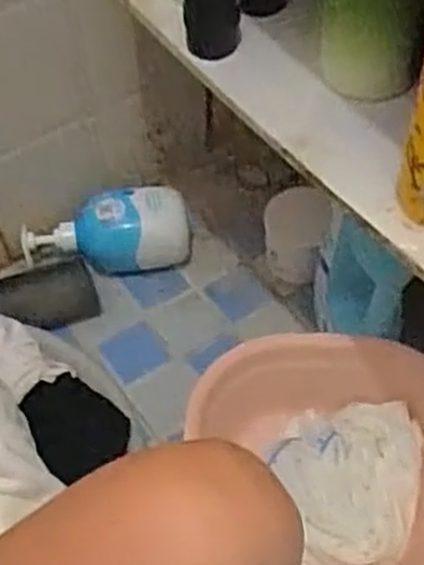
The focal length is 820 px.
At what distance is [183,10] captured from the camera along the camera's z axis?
30.66 inches

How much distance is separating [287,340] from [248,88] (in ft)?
0.811

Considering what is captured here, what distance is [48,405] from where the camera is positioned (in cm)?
72.7

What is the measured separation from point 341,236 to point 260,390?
0.589 ft

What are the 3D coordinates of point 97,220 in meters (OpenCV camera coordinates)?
(-0.133, -0.068, 0.980)

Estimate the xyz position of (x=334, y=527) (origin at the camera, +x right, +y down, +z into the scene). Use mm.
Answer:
(118, 235, 762)

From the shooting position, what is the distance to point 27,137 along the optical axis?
3.240ft

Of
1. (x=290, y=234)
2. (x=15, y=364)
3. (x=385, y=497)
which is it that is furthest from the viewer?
(x=290, y=234)

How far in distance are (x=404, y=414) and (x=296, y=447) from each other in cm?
11.5

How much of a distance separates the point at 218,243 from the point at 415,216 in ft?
1.404

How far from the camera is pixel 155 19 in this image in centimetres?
79.3

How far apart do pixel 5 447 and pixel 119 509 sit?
0.253 m

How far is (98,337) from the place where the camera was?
3.200 feet

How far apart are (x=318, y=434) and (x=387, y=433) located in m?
0.071

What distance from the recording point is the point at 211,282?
1.017 m

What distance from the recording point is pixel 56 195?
1068 millimetres

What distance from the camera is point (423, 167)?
0.575 m

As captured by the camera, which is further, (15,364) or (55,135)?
(55,135)

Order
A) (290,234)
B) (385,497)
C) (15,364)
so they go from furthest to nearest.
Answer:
(290,234), (385,497), (15,364)

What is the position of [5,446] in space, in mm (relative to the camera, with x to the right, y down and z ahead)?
(-150, 119, 589)

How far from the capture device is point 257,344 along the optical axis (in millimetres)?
841
